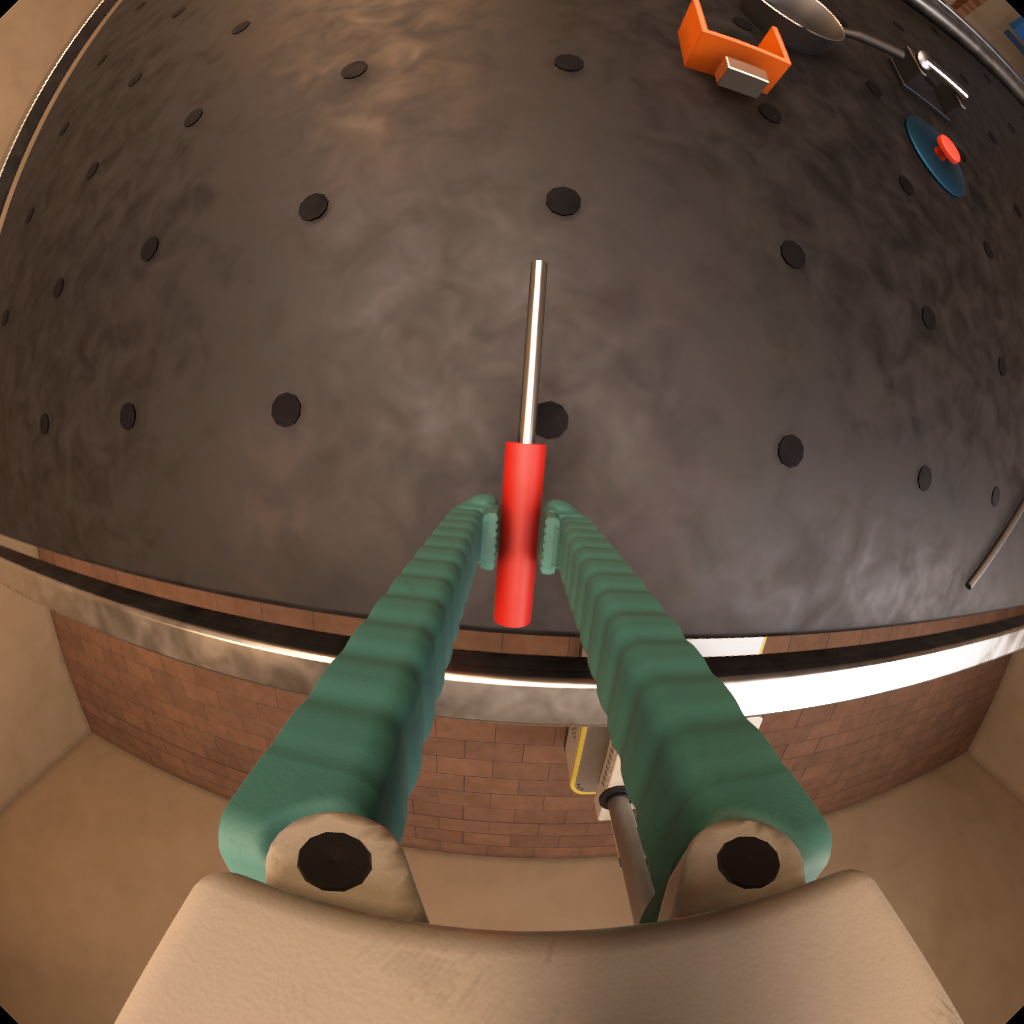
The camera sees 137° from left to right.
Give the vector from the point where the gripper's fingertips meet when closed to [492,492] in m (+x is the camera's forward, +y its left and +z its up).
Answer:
(0.098, 0.023, 0.033)

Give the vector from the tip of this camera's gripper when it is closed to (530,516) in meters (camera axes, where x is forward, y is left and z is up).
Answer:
(-0.015, -0.007, 0.011)

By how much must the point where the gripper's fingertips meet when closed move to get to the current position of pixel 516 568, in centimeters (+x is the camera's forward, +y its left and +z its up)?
(-1.0, 0.2, -2.4)

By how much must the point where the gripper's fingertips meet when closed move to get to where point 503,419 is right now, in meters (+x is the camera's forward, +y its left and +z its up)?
(0.086, 0.013, 0.099)

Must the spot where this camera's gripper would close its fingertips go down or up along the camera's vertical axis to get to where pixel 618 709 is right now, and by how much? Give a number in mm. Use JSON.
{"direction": "down", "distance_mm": 40}

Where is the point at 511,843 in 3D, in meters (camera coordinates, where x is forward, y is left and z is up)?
(1.556, 0.002, -1.517)

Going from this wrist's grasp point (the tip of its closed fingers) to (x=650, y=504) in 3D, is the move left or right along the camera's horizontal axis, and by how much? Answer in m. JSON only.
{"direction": "right", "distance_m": 0.129}

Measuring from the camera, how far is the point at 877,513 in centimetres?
40.1

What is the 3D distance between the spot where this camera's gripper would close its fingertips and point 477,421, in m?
0.14

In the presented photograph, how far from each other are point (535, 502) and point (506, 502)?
20mm

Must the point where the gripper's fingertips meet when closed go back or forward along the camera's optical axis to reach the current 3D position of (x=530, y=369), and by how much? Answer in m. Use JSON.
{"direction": "back", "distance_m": 0.027}

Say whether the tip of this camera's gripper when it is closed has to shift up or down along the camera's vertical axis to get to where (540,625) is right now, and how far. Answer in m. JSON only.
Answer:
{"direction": "down", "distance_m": 0.101}

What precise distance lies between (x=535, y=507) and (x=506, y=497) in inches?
0.81

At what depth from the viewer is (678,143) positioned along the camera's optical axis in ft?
1.07

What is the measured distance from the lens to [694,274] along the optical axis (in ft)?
1.17

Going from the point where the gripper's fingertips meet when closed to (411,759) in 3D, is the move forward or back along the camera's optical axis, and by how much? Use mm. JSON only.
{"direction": "back", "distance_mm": 219}

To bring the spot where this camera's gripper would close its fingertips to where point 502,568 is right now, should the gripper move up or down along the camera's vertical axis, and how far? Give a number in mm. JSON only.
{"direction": "down", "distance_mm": 25}

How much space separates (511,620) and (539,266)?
0.25m

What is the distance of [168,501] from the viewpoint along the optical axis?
405 mm

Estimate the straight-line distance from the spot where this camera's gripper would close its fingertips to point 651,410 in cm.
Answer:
18.8
